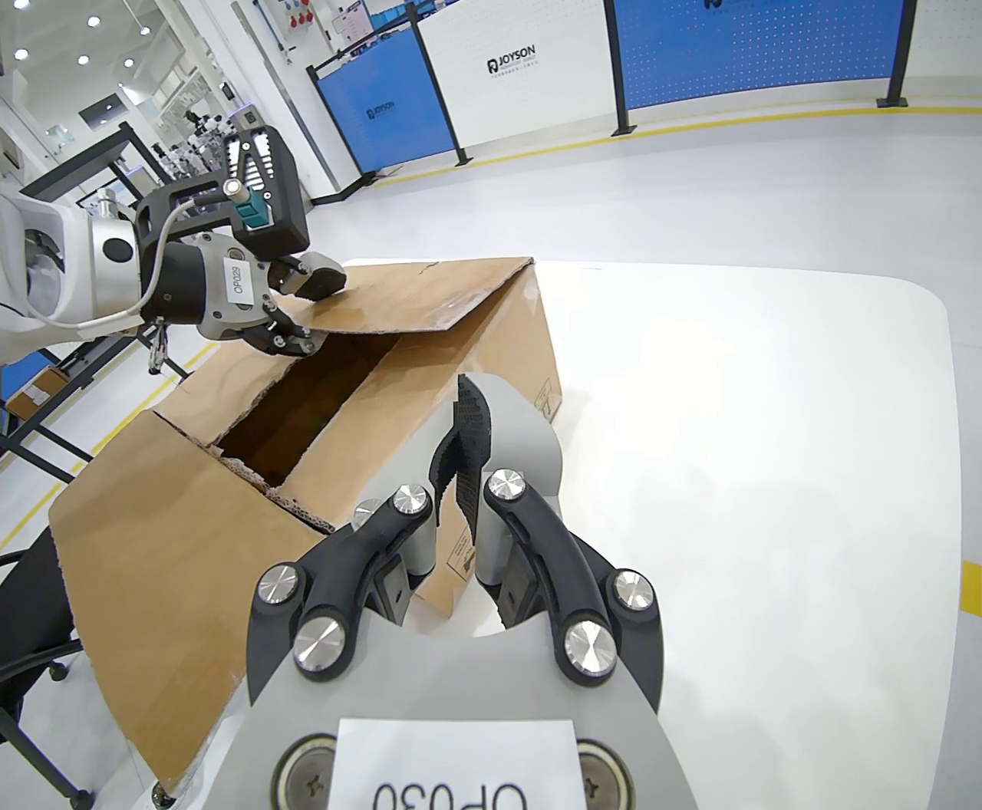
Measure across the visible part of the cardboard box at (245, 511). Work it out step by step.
Real size ≈ 34.8 cm
Edge pixels: (92, 662), (505, 258)
Size in the image = √((505 − 92)² + (662 − 258)²) = 578 px
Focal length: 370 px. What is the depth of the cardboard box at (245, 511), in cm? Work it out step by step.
Distance = focal length × real size ÷ size in the image = 370 × 34.8 ÷ 578 = 22.3 cm
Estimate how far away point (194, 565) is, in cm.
20.6
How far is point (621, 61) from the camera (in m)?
2.160
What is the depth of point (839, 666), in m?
0.186
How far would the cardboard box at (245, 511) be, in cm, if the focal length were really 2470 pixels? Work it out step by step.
Distance = focal length × real size ÷ size in the image = 2470 × 34.8 ÷ 578 = 148.7 cm
